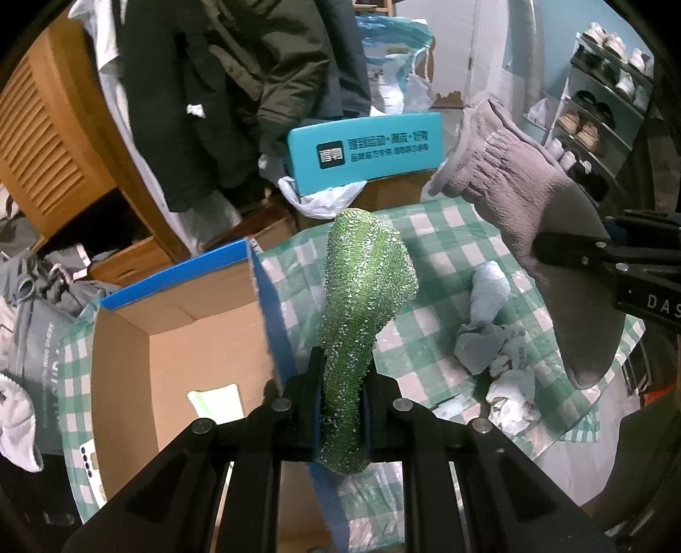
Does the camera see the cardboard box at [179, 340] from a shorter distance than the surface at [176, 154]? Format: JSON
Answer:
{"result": true}
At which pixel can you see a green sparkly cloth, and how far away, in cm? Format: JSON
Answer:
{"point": [366, 289], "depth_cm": 10}
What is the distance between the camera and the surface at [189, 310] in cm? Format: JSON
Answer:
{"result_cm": 30}
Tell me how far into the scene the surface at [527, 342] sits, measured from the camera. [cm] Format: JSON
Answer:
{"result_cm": 28}
